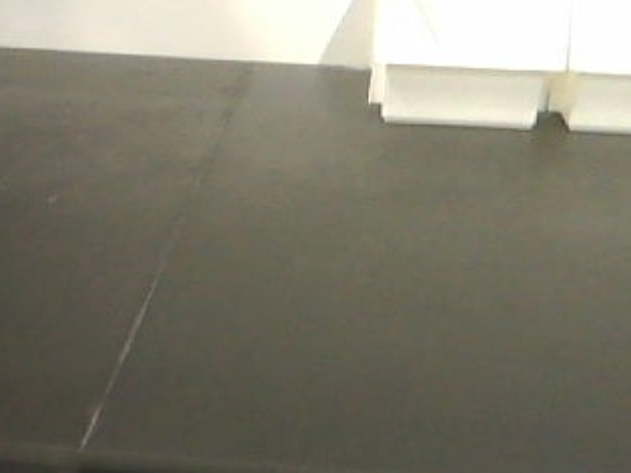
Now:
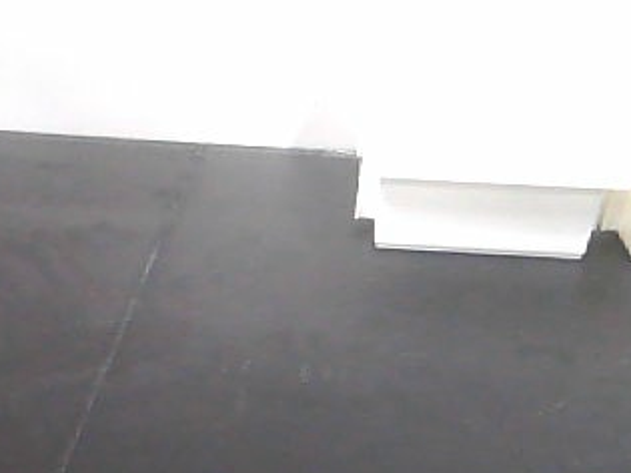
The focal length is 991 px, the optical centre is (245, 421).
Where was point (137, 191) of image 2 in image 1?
[206, 88]
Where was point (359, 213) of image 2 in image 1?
[371, 100]
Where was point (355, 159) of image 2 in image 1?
[367, 70]
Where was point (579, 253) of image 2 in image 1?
[530, 125]
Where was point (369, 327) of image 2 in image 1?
[378, 160]
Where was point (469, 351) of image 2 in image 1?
[446, 172]
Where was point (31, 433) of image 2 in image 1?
[159, 204]
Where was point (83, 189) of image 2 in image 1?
[166, 86]
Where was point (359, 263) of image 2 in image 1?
[371, 128]
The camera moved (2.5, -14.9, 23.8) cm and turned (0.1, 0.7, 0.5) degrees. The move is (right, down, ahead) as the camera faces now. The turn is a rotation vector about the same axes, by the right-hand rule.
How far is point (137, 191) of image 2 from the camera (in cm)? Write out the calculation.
Match in image 1: (206, 88)
Lens distortion: small
Corrected for the turn = (206, 88) rotated by (-0.1, -0.7, -0.5) degrees = (191, 90)
Disparity in y = 90 − 191 = -101 px
Pixels from centre = 90 − 421 = -331 px
Depth = (focal length × move down − pixels from centre × move ahead) ÷ disparity = (991 × (-14.9) − (-331) × 23.8) ÷ (-101) = (-14765.9 − (-7877.8)) ÷ (-101) = -6888.1 ÷ (-101) = 68.2 cm
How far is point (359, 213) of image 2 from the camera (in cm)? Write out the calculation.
Match in image 1: (371, 100)
Lens distortion: small
Corrected for the turn = (371, 100) rotated by (-0.1, -0.7, -0.5) degrees = (356, 101)
Disparity in y = 101 − 213 = -112 px
Pixels from centre = 101 − 421 = -320 px
Depth = (focal length × move down − pixels from centre × move ahead) ÷ disparity = (991 × (-14.9) − (-320) × 23.8) ÷ (-112) = (-14765.9 − (-7616)) ÷ (-112) = -7149.9 ÷ (-112) = 63.8 cm
